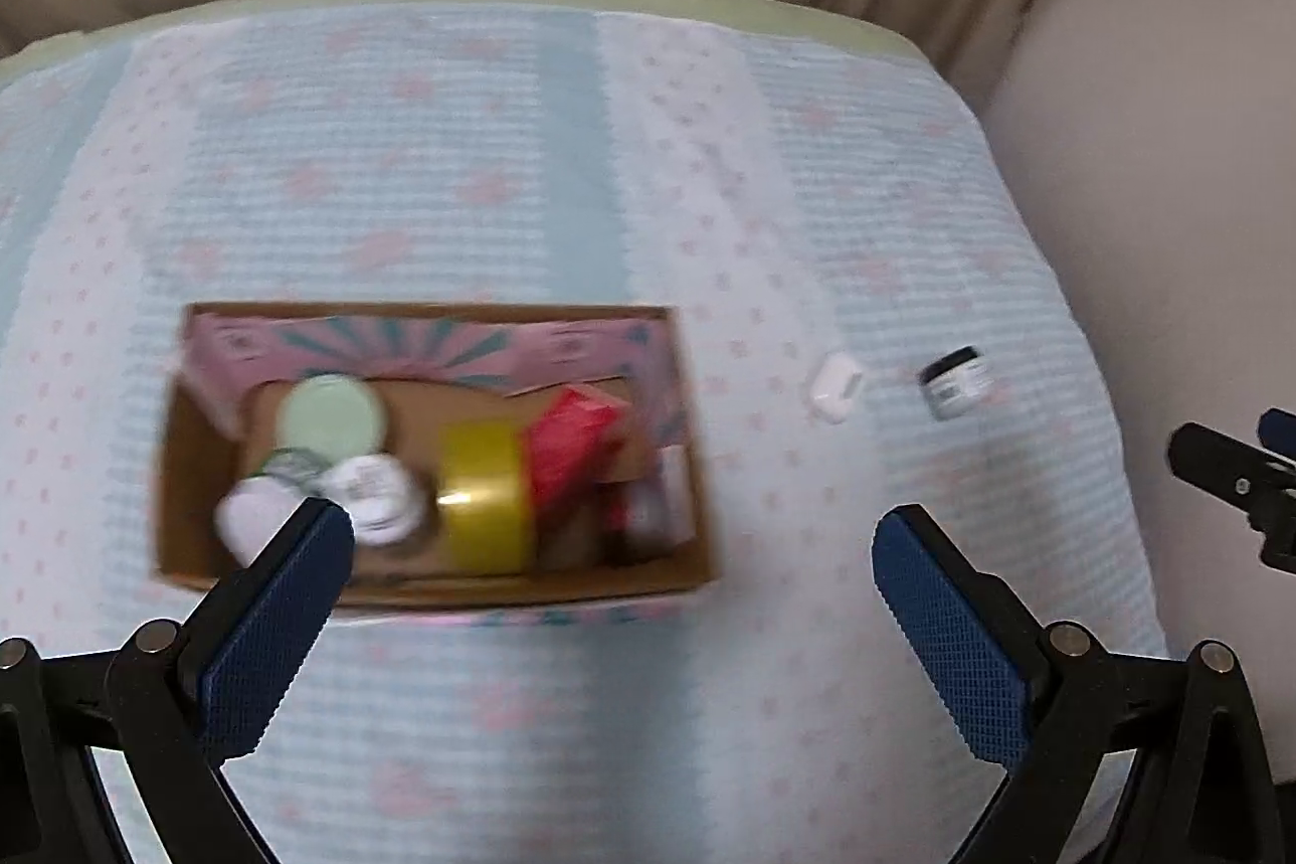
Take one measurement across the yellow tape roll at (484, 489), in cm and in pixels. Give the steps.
Actual size ≈ 5.0 cm
Edges: (437, 502), (529, 494)
Size in the image = √((529 - 437)² + (502 - 494)²) = 92 px
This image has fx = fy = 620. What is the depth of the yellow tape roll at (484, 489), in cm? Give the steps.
Depth = focal length · actual size / size in the image = 620 · 5.0 / 92 = 33.7 cm
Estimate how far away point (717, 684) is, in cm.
36.0
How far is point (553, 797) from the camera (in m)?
0.312
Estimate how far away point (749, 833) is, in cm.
30.9
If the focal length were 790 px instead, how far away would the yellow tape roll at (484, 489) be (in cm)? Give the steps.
Depth = focal length · actual size / size in the image = 790 · 5.0 / 92 = 42.9 cm
